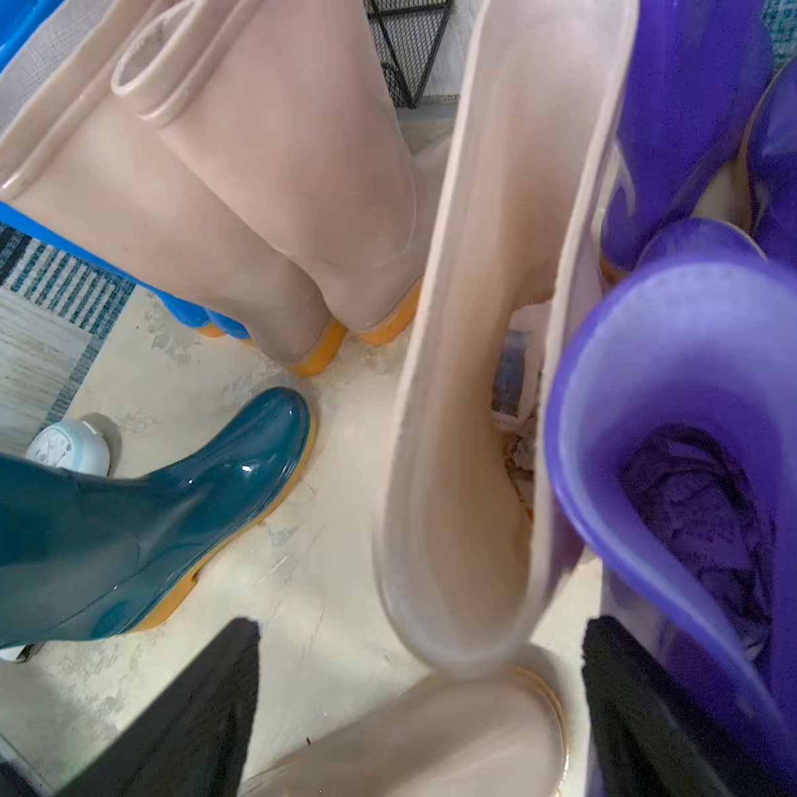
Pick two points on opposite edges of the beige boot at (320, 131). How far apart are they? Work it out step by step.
Physical span ≈ 12.6 cm
Edge pixels: (238, 214), (381, 72)
Apparent span = sqrt((381 - 238)^2 + (214 - 72)^2) = 202 px
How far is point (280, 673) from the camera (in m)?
0.356
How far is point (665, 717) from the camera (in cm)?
6.7
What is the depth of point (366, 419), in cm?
41.4
